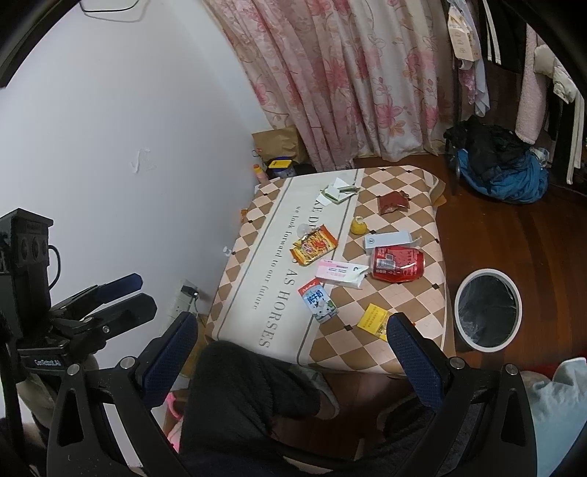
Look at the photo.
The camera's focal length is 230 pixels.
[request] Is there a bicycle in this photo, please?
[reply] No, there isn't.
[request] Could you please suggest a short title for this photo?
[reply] Robot gripper above scattered packets
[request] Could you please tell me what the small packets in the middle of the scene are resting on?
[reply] They are resting on a table covered with a checkered and white cloth.
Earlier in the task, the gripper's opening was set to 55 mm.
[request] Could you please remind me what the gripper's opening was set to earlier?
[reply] The gripper's opening was set to 55 mm.
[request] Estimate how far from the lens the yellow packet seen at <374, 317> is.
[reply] approx. 423 mm
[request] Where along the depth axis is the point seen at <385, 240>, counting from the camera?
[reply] approx. 490 mm
